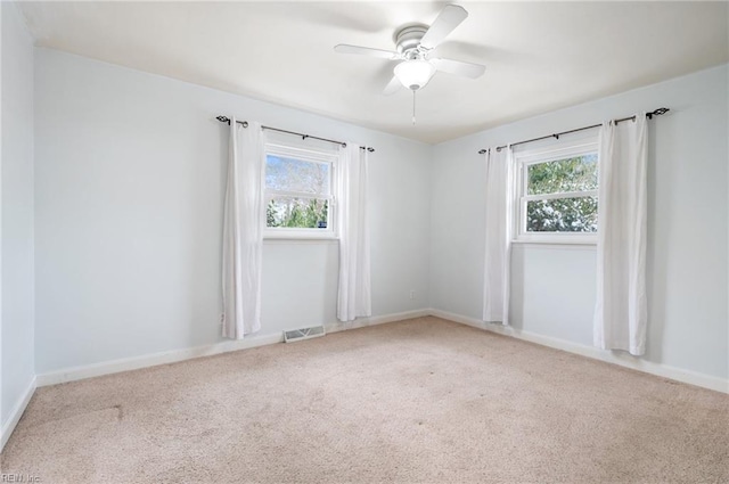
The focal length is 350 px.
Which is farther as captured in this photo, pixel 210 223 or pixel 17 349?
pixel 210 223

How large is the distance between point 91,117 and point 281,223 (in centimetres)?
176

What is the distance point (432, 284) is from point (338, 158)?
219cm

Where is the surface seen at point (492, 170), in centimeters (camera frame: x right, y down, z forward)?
(149, -83, 401)

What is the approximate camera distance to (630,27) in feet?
6.93

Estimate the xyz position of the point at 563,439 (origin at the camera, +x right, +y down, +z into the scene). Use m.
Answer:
(1.09, 1.08, 1.90)

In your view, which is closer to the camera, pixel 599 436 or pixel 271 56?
pixel 599 436

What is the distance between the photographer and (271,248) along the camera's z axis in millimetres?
3541

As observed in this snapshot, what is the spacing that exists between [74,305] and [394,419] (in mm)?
2450

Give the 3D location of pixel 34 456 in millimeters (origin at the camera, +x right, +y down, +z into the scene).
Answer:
(-1600, 1039, 1680)

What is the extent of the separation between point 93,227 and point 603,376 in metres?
4.15

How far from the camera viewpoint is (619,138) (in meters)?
3.03

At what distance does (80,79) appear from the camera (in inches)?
101

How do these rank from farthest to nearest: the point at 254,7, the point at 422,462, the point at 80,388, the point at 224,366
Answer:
the point at 224,366 → the point at 80,388 → the point at 254,7 → the point at 422,462

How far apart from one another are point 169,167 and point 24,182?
36.7 inches

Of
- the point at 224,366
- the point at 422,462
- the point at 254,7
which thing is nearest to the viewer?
the point at 422,462

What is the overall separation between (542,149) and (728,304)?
1.99 meters

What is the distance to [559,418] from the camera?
2.12 metres

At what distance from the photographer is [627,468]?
1.66 meters

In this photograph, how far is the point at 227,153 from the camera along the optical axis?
10.6 ft

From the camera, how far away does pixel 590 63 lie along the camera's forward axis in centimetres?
255

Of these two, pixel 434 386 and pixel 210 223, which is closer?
pixel 434 386

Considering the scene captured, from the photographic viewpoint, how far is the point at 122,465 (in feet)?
5.34
